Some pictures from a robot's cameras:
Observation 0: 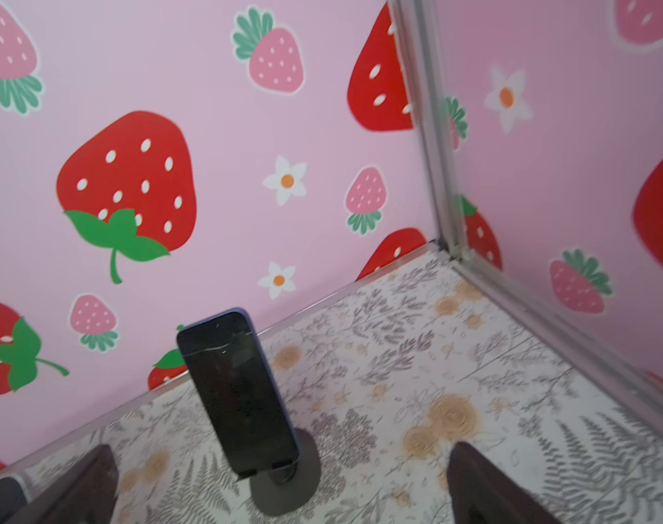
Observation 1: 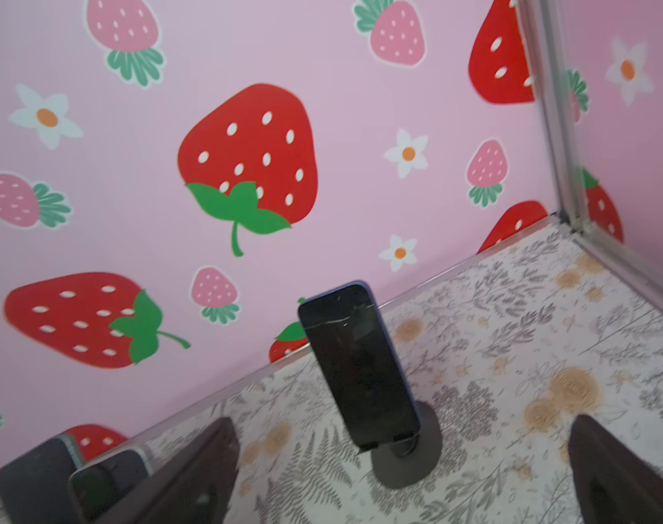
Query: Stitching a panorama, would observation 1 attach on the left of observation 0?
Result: yes
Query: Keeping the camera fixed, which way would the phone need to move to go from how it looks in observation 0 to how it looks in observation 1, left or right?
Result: right
